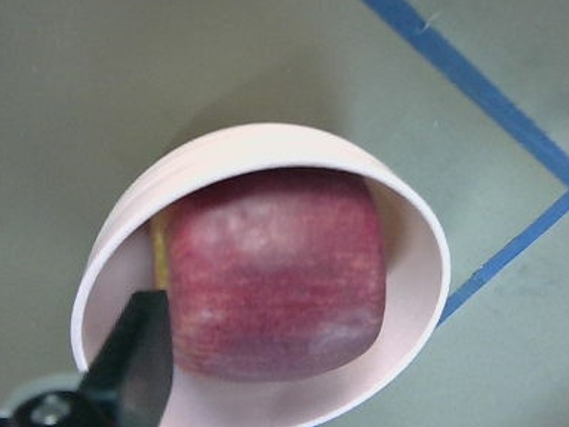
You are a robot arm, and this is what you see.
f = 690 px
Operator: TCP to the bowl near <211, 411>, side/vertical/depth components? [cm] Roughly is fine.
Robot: left by 5cm, down by 7cm and forward by 7cm
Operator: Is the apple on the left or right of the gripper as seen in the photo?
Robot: left
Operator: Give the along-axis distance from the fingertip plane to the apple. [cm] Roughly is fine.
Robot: 3cm
